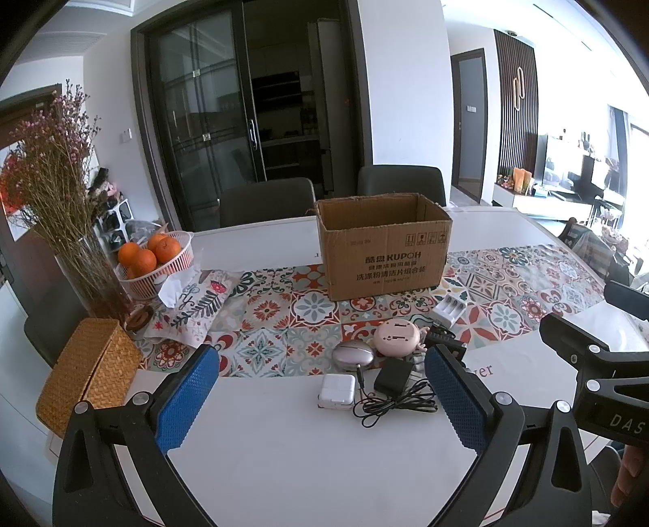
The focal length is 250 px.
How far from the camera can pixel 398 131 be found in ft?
4.41

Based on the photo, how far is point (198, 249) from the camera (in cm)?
72.1

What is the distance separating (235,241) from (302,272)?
29.9 cm

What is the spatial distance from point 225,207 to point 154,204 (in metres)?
1.17

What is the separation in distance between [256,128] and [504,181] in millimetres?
2542

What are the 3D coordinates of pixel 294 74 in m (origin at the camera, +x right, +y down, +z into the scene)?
(-0.353, -2.638, 2.468)

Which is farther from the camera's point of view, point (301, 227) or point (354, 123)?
point (354, 123)

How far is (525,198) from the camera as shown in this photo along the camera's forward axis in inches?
74.92

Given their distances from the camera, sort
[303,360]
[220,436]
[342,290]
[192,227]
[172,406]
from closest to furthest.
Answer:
[172,406] < [220,436] < [303,360] < [342,290] < [192,227]

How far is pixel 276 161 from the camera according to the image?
3.19 metres

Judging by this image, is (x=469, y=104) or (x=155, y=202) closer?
(x=155, y=202)

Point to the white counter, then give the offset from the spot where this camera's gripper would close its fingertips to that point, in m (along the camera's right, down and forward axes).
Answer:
(284, 454), offset (-0.046, 0.189, 0.121)

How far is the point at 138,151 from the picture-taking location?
50.03 inches

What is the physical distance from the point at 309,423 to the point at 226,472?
0.442 ft

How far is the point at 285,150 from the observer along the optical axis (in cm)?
311.8

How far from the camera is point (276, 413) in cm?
30.1

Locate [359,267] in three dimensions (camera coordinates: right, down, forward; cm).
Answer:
(6.4, -1.4, 42.1)

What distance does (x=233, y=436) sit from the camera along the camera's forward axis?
0.891 ft
